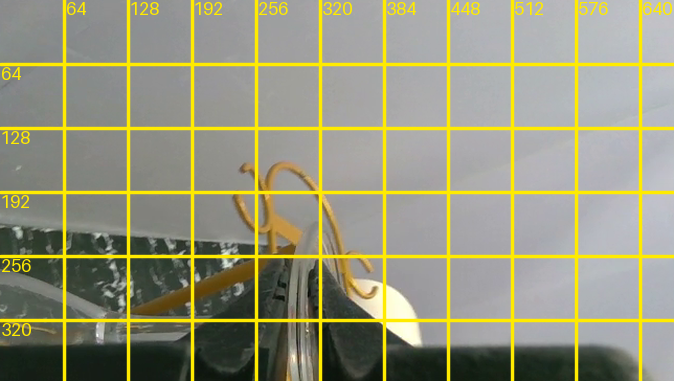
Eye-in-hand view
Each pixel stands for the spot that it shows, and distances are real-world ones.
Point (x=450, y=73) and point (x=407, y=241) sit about 0.546 meters from each other.
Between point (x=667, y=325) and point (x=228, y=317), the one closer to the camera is point (x=228, y=317).
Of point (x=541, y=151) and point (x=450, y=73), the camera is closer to point (x=450, y=73).
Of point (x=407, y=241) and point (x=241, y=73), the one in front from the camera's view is point (x=241, y=73).
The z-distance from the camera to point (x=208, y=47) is 0.323 meters.
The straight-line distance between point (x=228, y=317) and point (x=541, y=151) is 0.916 meters.
